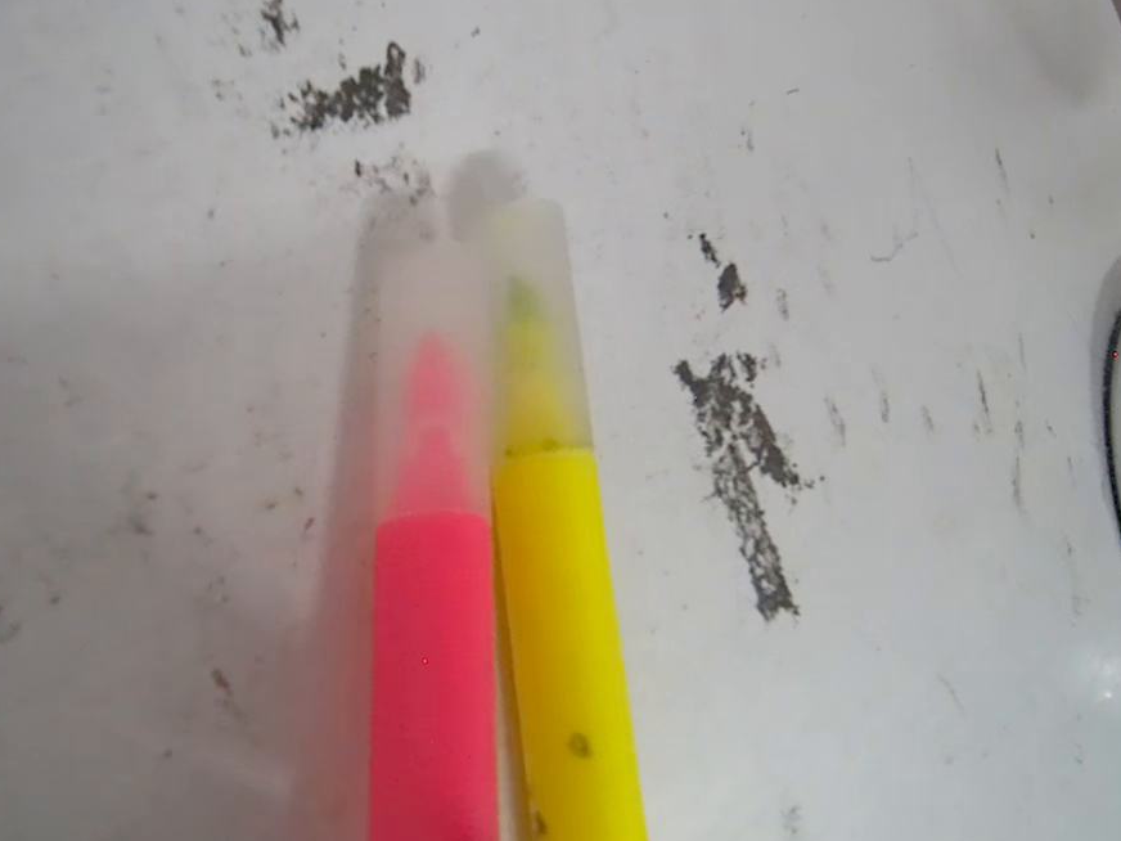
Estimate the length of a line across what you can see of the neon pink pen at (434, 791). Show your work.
Actual size ≈ 1.5 cm
Opposite edges: (369, 791), (497, 792)
Apparent size = √((497 − 369)² + (792 − 791)²) = 128 px
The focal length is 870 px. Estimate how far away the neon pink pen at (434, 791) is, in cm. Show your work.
Distance = focal length × actual size / apparent size = 870 × 1.5 / 128 = 10.2 cm
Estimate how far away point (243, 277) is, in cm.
11.6
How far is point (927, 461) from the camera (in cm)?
19.1
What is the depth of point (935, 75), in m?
0.231
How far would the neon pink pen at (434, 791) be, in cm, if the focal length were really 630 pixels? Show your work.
Distance = focal length × actual size / apparent size = 630 × 1.5 / 128 = 7.4 cm
